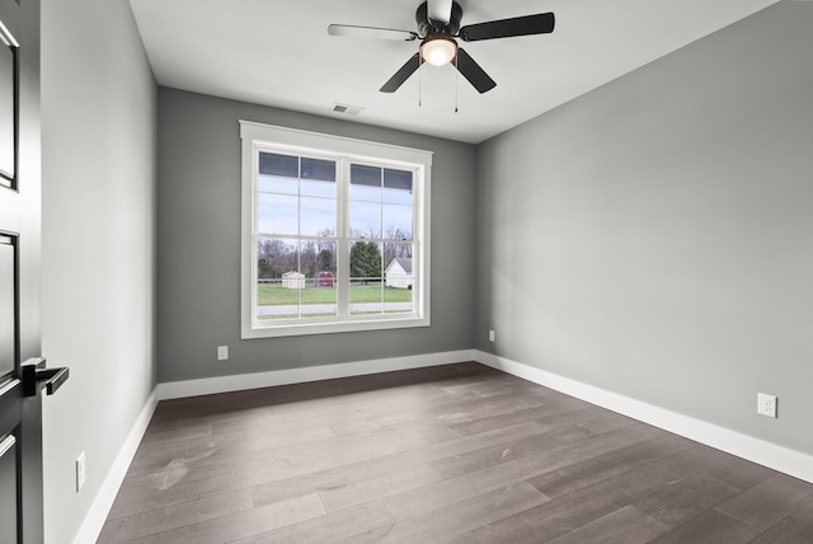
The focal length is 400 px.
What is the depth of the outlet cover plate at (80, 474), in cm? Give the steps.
Edges: (80, 453), (80, 490)
Physical size ≈ 14.9 cm
Size in the image = 490 − 453 = 37 px
Distance = focal length × physical size ÷ size in the image = 400 × 14.9 ÷ 37 = 161.1 cm
